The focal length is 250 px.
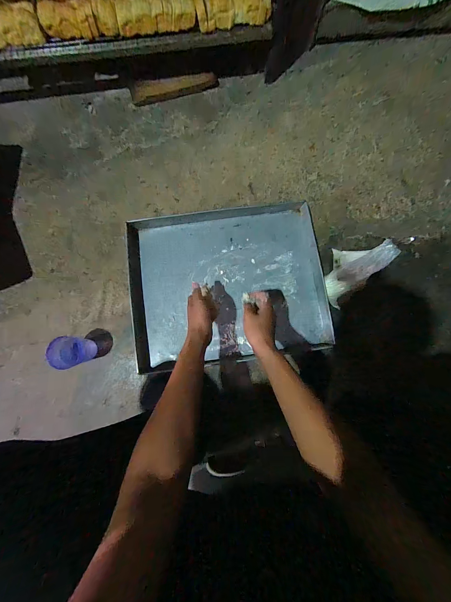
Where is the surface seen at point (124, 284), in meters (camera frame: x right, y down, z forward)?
(-0.285, -0.047, 0.707)

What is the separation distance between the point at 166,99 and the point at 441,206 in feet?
3.022

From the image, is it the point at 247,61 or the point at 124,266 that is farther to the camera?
the point at 247,61

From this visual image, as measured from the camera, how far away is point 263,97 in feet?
2.648

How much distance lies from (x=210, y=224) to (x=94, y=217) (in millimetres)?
339

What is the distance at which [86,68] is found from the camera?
0.773m

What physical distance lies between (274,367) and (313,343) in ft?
0.928

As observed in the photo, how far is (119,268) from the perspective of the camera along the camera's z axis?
71.2 cm

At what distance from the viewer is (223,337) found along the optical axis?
689mm

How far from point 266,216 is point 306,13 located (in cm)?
61.1

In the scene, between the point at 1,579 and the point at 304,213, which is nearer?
the point at 1,579

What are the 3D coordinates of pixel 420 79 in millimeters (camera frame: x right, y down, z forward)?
(645, -732, 833)

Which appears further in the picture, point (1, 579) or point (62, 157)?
point (62, 157)

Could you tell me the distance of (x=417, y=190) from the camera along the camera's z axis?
0.768 metres

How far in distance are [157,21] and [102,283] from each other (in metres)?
0.678

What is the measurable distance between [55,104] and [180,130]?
1.325 ft

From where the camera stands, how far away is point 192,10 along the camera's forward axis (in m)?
0.623

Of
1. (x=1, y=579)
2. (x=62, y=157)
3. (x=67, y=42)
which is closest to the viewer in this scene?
(x=1, y=579)

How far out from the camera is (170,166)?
2.516 ft

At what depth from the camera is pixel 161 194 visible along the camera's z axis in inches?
29.61

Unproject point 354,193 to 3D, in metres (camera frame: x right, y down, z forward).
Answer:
(0.396, -0.329, 0.770)

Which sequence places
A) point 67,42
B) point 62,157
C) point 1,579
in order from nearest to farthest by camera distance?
point 1,579 < point 67,42 < point 62,157

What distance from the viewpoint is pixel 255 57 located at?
783 mm
